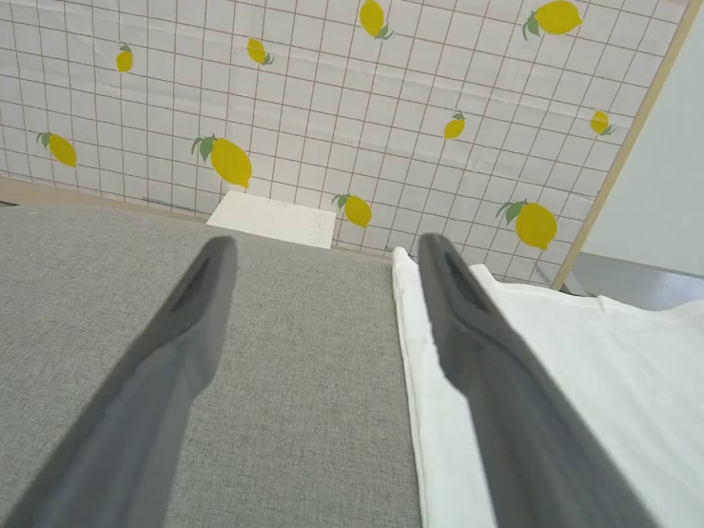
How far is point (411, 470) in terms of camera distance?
241 mm

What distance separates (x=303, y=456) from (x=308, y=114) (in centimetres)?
69.6

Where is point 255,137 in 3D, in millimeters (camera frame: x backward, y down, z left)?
(-852, -238, 182)

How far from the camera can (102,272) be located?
0.32 meters

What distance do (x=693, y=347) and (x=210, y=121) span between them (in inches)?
30.15

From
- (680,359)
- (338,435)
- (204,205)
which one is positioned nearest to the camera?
(338,435)

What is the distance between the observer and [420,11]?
0.73 m

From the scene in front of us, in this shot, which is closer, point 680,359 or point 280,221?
point 680,359

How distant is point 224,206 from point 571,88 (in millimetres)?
639

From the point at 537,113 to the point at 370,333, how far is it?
653 mm

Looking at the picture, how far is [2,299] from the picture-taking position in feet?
0.92

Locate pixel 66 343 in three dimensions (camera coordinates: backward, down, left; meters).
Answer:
(-0.260, 0.047, 0.165)

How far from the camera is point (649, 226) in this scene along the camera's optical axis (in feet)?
3.68

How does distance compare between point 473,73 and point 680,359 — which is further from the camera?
point 473,73

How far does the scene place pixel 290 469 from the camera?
22.7 cm

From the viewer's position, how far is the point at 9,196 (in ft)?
3.06

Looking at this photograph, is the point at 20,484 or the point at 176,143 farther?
the point at 176,143

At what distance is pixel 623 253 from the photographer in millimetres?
1165

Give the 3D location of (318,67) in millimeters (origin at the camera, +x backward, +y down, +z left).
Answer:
(-778, -339, 59)

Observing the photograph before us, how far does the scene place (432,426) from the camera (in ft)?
0.86

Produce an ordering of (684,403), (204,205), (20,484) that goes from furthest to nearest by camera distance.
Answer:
(204,205), (684,403), (20,484)

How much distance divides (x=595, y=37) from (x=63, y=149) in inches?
38.85

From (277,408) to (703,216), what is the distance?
3.928 ft
